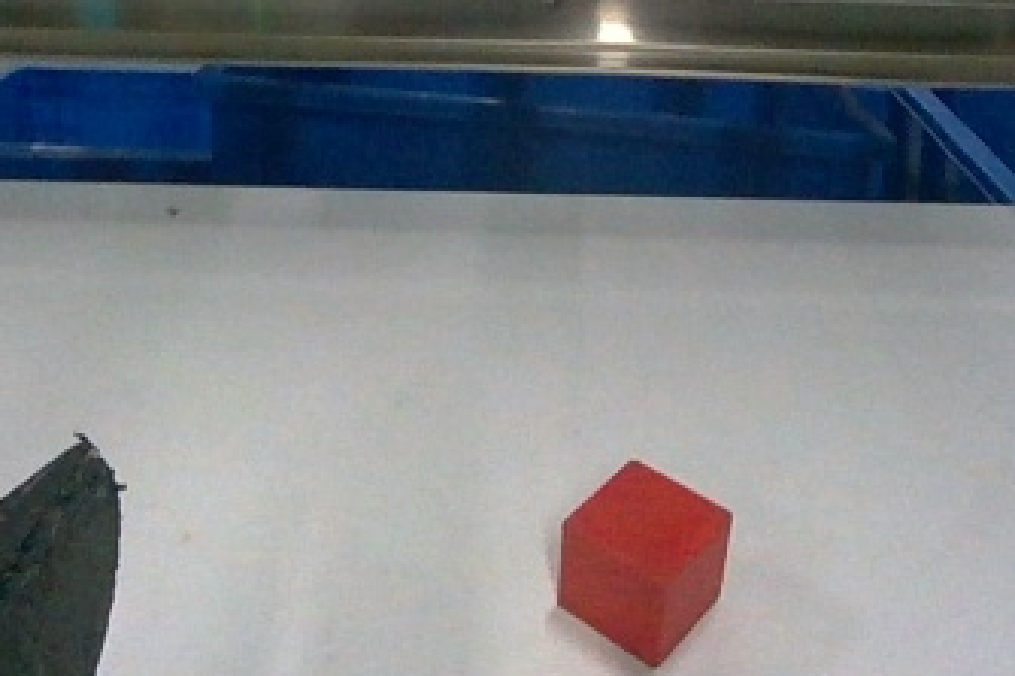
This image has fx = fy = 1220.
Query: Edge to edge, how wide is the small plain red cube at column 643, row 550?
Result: 4.7 cm
